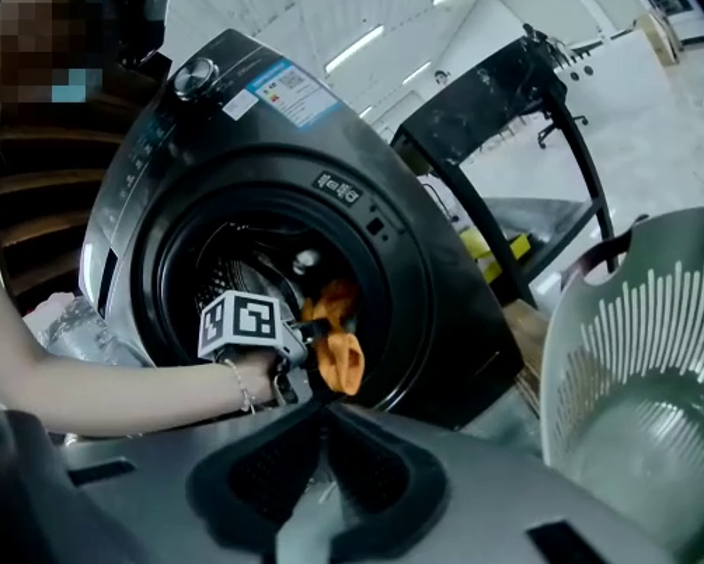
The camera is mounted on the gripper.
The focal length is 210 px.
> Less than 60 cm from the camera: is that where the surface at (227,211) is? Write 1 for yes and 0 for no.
1
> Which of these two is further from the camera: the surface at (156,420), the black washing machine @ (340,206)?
The black washing machine @ (340,206)
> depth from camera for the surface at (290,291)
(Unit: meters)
0.726 m
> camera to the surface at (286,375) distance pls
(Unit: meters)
0.229 m
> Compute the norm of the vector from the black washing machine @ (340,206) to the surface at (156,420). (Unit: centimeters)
30.3 cm
